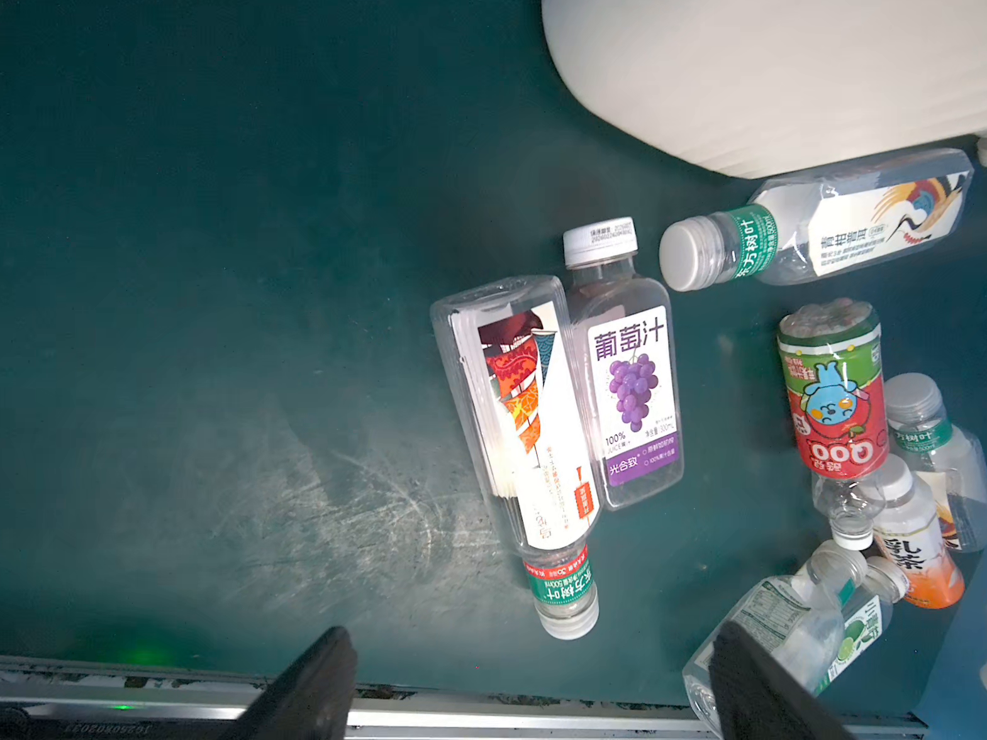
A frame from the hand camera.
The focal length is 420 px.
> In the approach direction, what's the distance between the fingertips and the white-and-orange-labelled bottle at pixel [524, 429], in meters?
0.104
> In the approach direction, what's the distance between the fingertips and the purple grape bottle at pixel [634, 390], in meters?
0.156
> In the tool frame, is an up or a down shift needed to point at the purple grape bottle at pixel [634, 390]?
down
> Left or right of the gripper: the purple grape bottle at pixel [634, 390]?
right
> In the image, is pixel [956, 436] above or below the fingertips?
above
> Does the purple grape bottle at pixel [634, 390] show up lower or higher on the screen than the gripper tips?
higher
